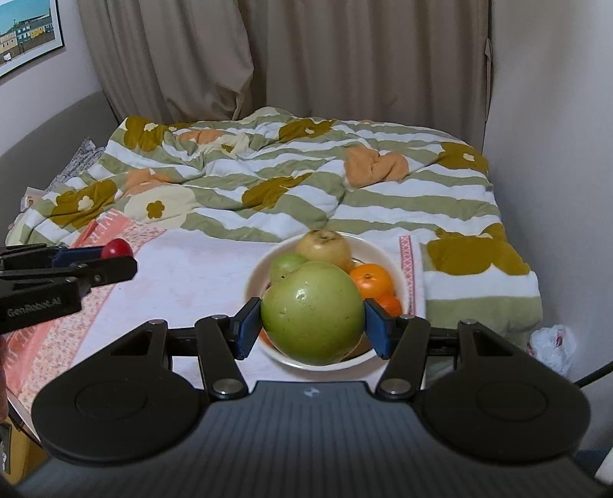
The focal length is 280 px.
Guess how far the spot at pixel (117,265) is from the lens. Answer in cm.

About 16.1 cm.

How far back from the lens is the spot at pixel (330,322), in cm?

About 11.7 cm.

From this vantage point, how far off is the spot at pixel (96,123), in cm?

About 126.2 cm.

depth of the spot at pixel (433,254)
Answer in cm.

About 54.6 cm.

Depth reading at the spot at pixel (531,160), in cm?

About 70.1 cm.

